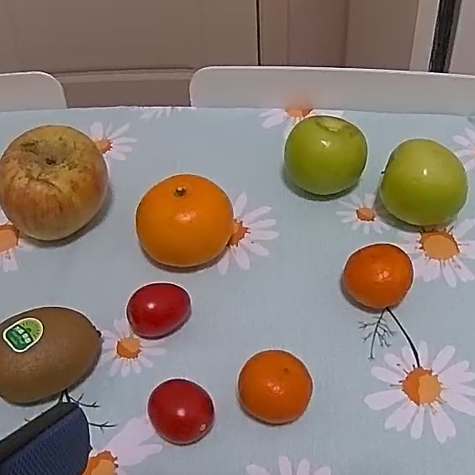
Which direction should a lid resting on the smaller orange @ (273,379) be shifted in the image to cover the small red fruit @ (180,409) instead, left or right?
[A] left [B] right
A
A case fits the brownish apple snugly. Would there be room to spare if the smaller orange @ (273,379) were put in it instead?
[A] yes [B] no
A
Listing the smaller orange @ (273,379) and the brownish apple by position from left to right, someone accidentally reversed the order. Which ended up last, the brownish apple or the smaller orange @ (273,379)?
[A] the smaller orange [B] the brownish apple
B
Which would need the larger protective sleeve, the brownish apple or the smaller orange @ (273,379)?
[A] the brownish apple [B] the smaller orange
A
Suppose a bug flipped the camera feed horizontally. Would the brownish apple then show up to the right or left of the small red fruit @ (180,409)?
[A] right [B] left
A
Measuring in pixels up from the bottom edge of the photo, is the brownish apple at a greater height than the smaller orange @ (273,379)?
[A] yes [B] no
A
